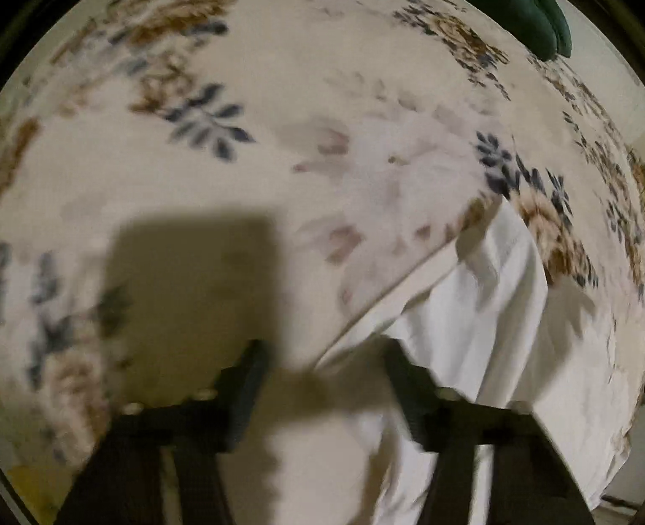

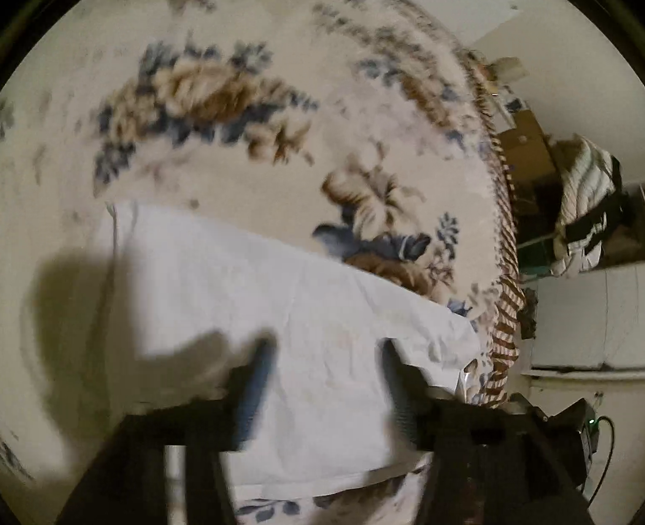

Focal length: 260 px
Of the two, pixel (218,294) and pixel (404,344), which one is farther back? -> Pixel (404,344)
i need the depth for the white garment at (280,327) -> 0.187 m
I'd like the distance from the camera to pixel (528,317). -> 1.535 m
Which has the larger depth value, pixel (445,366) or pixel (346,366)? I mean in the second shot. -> Pixel (445,366)
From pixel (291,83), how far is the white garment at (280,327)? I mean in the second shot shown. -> 0.248 m
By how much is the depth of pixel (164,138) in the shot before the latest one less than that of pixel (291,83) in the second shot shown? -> 0.100 m
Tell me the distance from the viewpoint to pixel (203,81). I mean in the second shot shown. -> 0.184 m
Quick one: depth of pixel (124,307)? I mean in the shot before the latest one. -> 0.112 m
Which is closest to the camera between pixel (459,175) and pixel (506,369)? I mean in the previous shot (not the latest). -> Pixel (506,369)
